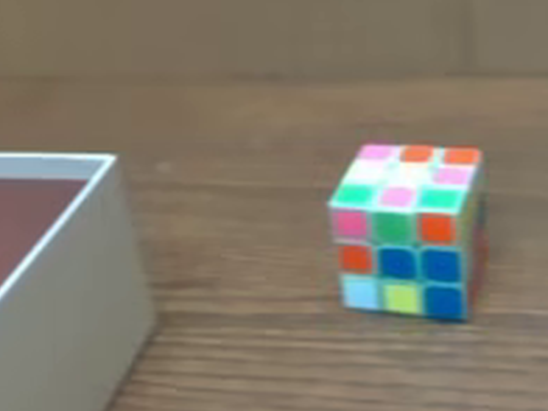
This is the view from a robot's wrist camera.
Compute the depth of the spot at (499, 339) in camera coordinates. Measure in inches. It's about 15.5 in away.
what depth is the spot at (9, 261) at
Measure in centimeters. About 43.4 cm from the camera.
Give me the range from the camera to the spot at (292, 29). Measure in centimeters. The camera is 63.8 cm from the spot at (292, 29).
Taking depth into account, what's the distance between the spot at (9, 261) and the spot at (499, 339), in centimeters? About 22.6 cm.
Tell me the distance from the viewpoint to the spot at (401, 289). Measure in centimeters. I'd estimate 40.8 cm.
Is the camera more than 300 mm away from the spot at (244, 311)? yep
